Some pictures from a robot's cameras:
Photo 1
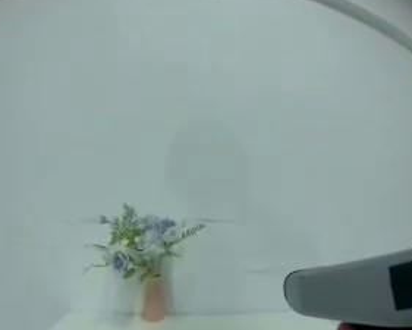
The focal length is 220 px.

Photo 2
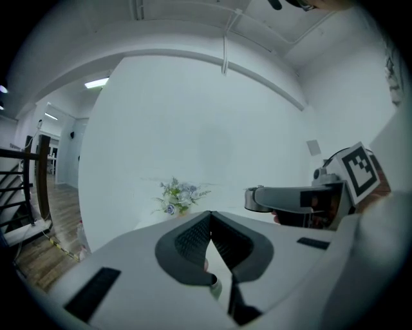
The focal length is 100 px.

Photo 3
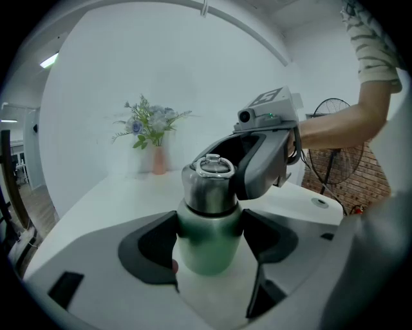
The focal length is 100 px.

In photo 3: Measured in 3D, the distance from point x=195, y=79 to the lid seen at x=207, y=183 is 59 cm.
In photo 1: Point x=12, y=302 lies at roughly 47 cm from the camera.
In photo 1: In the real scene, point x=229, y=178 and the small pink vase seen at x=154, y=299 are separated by 41 cm, point to point.
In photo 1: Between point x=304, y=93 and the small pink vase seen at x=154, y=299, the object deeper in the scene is point x=304, y=93.
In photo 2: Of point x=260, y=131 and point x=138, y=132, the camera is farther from point x=260, y=131.
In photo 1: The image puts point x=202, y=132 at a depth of 70 cm.
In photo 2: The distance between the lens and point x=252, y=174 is 67 cm.
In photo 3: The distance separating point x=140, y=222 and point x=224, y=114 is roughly 61 cm.
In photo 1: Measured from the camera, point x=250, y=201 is 65 cm away.
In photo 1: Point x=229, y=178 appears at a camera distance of 67 cm.
